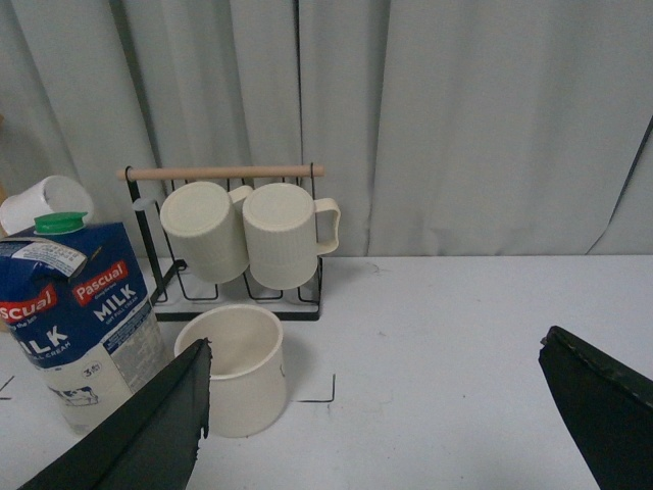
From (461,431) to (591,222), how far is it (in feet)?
1.273

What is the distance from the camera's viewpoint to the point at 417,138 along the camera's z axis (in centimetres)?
50.5

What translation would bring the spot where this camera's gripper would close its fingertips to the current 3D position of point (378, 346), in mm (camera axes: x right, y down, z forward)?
(51, 88, 365)

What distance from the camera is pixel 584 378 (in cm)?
8.4

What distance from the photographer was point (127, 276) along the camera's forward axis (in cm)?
33.0

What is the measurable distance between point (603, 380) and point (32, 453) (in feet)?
1.490

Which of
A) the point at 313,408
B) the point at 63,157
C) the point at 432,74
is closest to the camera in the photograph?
the point at 313,408

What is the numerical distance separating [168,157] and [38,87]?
165 mm

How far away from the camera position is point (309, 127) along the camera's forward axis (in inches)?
19.64

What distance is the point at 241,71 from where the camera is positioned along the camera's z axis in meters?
0.466

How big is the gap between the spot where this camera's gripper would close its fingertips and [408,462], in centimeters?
29.8

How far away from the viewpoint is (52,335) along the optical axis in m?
0.281

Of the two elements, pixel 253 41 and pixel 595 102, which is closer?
pixel 253 41

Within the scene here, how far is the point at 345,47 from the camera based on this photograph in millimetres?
454

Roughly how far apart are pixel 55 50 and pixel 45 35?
0.016m

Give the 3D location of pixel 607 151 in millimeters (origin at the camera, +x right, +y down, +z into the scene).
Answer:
(355, -124, 509)

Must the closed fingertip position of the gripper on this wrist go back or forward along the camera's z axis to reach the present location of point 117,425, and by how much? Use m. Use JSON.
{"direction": "back", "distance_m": 0.030}

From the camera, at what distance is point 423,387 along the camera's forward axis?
0.413m

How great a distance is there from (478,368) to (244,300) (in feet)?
0.976

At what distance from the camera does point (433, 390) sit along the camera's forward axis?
16.15 inches

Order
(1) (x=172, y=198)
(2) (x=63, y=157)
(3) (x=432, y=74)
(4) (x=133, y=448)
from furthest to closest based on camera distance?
(2) (x=63, y=157), (3) (x=432, y=74), (1) (x=172, y=198), (4) (x=133, y=448)

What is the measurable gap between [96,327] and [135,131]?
1.004 feet

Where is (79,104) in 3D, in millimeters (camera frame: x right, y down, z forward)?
(-302, -177, 491)

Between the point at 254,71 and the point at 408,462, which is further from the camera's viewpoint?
the point at 254,71

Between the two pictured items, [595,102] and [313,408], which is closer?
[313,408]

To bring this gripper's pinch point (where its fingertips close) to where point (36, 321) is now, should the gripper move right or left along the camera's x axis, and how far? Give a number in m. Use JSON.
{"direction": "left", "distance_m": 0.203}

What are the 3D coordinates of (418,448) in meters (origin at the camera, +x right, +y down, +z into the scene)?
(0.081, 0.175, 0.356)
